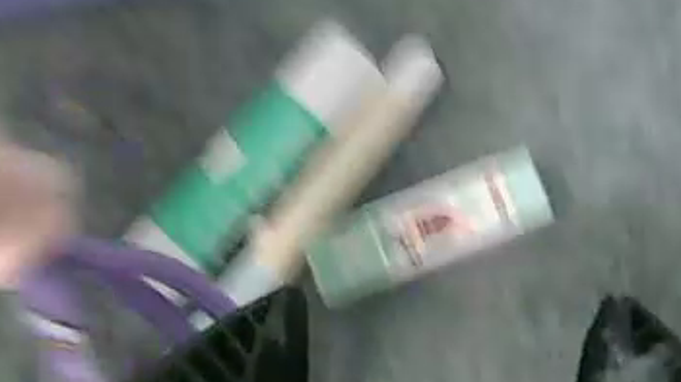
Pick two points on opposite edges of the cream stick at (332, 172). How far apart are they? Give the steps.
Physical size ≈ 1.5 cm
Edges: (315, 159), (359, 193)
Size in the image = √((359 − 315)² + (193 − 159)²) = 56 px
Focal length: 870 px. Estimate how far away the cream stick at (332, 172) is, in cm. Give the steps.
Depth = focal length × physical size / size in the image = 870 × 1.5 / 56 = 23.3 cm
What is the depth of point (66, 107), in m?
0.25
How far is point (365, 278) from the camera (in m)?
0.21
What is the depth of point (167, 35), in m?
0.26
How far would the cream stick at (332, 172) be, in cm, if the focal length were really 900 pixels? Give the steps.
Depth = focal length × physical size / size in the image = 900 × 1.5 / 56 = 24.1 cm
